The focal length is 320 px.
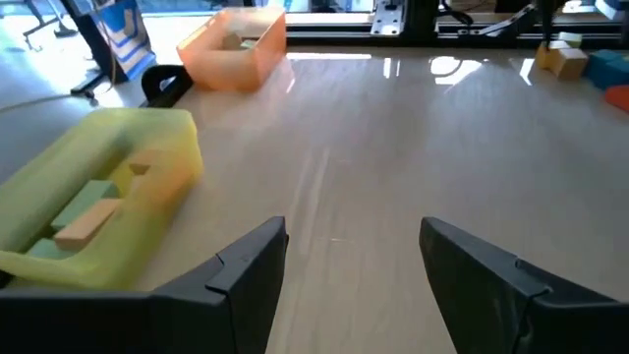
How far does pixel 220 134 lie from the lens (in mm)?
420

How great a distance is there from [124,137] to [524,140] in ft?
1.544

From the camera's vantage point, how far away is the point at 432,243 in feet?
0.314

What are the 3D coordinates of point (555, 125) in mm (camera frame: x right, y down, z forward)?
(288, -66, 380)

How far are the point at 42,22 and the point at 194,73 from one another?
152.97 inches

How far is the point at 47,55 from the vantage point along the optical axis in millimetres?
2898

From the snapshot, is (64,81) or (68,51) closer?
(64,81)

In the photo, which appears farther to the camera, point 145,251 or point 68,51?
point 68,51

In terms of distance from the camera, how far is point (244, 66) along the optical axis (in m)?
0.464

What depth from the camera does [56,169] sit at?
0.314 meters

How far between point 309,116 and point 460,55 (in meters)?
0.287

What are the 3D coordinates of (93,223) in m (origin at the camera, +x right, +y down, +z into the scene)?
(-0.205, 0.040, 0.289)

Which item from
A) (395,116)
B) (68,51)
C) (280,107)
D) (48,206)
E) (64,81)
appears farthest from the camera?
(68,51)

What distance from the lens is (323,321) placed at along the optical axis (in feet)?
0.788

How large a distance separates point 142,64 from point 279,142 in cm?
273.6

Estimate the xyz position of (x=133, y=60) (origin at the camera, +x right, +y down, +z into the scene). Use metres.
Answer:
(-1.459, -0.949, 2.497)

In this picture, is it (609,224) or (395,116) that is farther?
(395,116)

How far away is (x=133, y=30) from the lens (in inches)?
97.46

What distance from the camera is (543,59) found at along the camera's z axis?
1.542 ft

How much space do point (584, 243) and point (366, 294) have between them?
0.636ft

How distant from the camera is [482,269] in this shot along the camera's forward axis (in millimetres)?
71

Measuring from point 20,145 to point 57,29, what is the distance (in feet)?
6.488

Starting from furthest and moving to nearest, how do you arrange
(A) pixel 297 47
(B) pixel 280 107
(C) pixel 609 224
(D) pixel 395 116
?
(A) pixel 297 47 > (B) pixel 280 107 > (D) pixel 395 116 > (C) pixel 609 224
